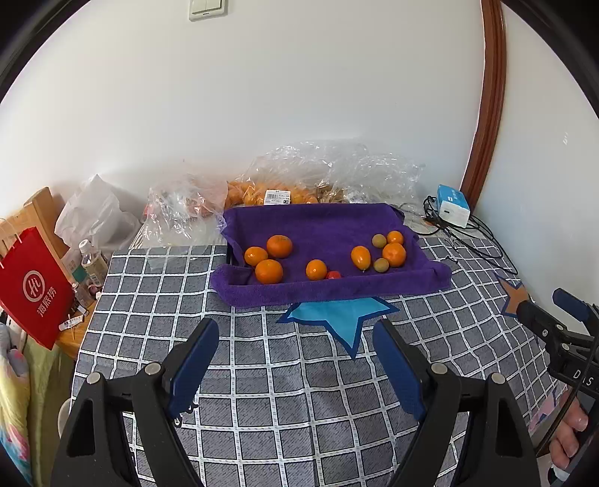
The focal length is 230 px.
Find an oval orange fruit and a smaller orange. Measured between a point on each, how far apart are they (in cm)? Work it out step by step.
Oval orange fruit: pixel (269, 271), depth ≈ 32.2 cm
Smaller orange: pixel (394, 252), depth ≈ 35.8 cm
Difference in the image plane ≈ 20.2 cm
Depth difference = 35.8 - 32.2 = 3.6 cm
Straight-line distance = √(difference in the image plane² + depth difference²) = √(20.2² + 3.6²) = 20.5 cm
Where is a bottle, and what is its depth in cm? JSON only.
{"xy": [100, 271], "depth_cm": 38.7}
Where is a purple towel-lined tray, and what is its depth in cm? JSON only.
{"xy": [325, 232], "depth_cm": 43.8}
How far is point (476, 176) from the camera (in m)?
0.55
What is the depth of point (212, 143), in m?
0.49
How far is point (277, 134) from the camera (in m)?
0.50
